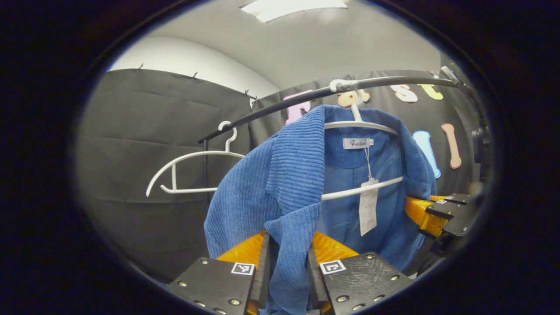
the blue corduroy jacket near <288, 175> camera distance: 118 millimeters.
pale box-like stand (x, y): No pale box-like stand in view.
